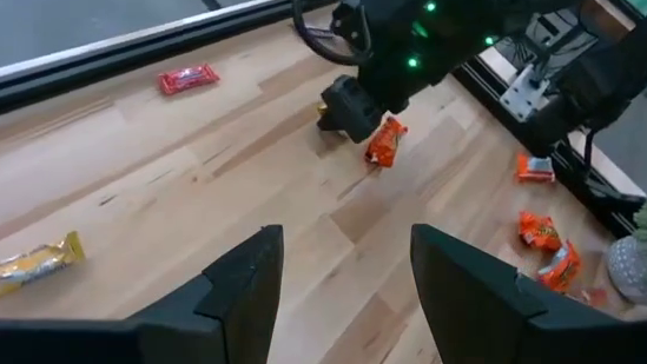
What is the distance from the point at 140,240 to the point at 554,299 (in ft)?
0.982

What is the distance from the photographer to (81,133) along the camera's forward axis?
0.319m

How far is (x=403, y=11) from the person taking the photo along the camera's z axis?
265mm

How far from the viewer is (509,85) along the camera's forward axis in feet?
2.173

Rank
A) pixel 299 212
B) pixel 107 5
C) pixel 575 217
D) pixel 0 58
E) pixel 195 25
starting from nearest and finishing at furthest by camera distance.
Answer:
pixel 299 212 < pixel 195 25 < pixel 575 217 < pixel 0 58 < pixel 107 5

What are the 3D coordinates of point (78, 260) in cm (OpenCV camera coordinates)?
(-17.9, 5.8, 27.5)

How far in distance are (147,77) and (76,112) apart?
3.02 inches

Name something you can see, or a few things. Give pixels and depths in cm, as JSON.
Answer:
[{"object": "gold candy", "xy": [31, 263], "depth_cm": 25.0}, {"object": "red candy", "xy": [187, 78], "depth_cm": 38.7}]

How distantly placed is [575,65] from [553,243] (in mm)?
246

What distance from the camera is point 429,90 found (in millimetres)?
576

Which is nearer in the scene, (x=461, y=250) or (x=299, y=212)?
(x=461, y=250)

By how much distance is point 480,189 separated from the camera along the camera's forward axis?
51.1cm

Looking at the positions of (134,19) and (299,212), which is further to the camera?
(134,19)

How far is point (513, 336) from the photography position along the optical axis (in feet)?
0.205

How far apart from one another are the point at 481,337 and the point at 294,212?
0.305 m

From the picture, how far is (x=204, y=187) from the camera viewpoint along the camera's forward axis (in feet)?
1.128

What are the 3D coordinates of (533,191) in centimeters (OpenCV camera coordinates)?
(30.6, 1.3, 55.9)

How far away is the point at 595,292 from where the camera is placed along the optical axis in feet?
1.644
